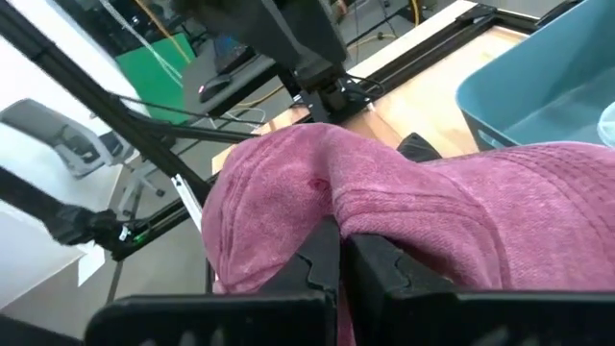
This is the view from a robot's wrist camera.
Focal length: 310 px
**Question:** So how far away from us is pixel (x=51, y=324) in this picture?
**Answer:** 2310 mm.

**Question:** Tell me how far it is between pixel (x=51, y=324) and pixel (x=23, y=114).
**Answer:** 1580 mm.

**Question:** Work out how far pixel (x=470, y=46) is from the camera's viewpoint.
**Answer:** 638 mm.

**Question:** Pixel (x=460, y=51) is how far from the camera?
**Answer:** 645 mm.

**Question:** Please determine how far apart pixel (x=306, y=223) and pixel (x=577, y=89) are.
**Answer:** 523 mm.

**Question:** Is it pixel (x=577, y=89) or pixel (x=272, y=18) that's closer to the camera?
**Answer:** Pixel (x=272, y=18).

